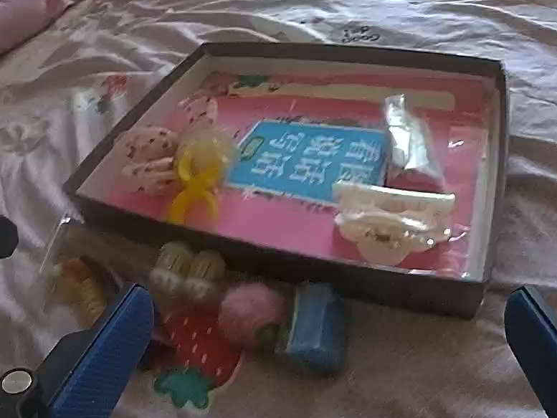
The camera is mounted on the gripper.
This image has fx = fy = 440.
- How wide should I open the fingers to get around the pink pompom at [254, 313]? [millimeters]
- Approx. 35mm.
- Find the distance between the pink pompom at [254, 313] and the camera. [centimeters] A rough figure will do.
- Approx. 21cm.
